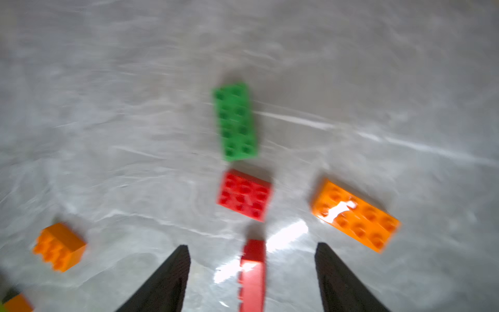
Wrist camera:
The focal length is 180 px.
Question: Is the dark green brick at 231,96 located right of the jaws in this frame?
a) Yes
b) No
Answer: b

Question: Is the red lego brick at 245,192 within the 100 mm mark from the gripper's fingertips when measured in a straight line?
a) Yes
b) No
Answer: a

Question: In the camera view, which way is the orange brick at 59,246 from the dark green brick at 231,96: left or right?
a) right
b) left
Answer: b

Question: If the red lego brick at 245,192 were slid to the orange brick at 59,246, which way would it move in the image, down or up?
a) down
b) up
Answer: a

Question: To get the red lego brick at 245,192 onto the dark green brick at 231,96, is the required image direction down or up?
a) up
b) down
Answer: a

